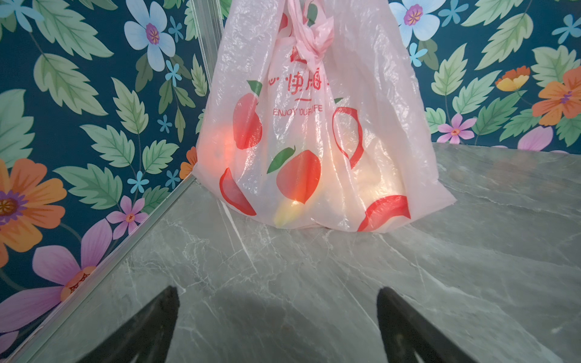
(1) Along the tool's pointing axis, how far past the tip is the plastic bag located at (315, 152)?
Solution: 130 mm
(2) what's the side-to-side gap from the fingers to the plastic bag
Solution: right 38 mm
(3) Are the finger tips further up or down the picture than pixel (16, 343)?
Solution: up
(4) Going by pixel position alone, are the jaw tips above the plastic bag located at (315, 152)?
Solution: no
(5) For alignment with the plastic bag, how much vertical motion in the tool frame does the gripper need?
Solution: up 24 mm
